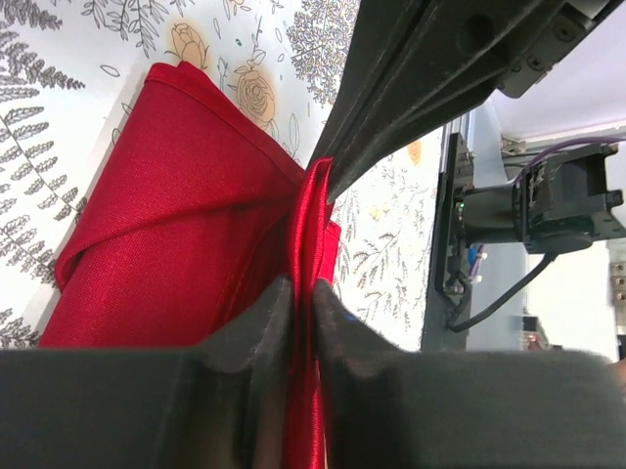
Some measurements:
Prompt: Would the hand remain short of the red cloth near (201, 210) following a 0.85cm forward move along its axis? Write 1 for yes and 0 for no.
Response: 1

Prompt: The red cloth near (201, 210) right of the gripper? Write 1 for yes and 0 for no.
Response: 0

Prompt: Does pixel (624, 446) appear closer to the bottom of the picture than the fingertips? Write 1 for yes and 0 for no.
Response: 1

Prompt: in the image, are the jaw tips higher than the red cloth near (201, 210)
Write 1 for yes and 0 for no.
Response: 0

